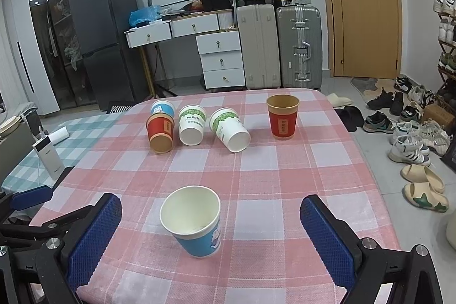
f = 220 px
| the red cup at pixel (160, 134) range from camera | 484 mm |
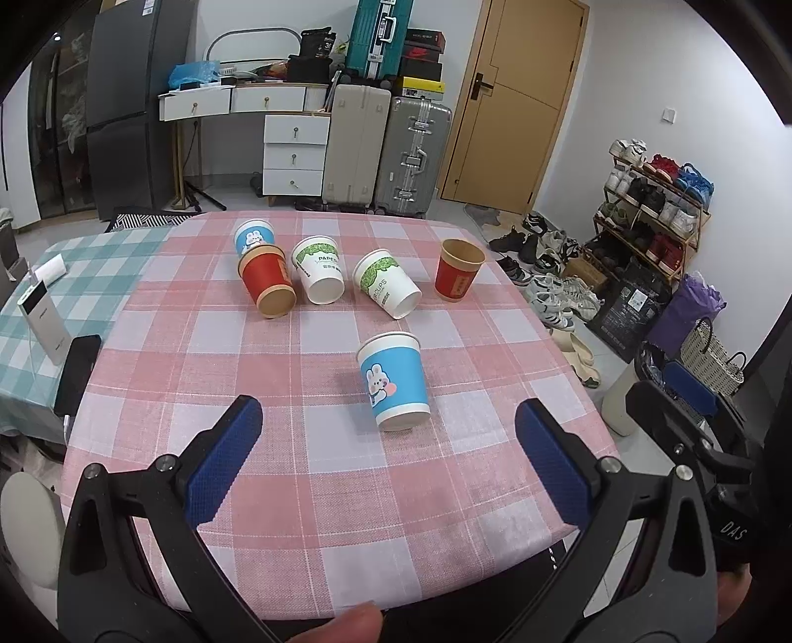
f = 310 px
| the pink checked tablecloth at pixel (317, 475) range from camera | 253 mm |
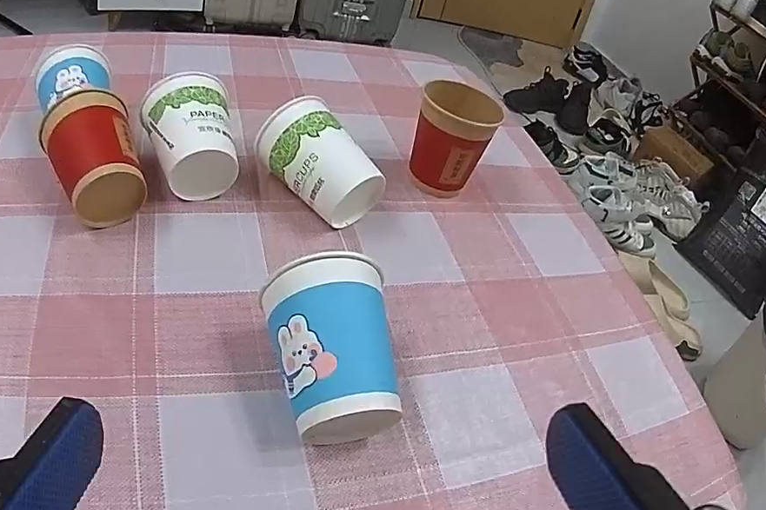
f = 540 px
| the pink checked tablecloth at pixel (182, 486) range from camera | 248 mm |
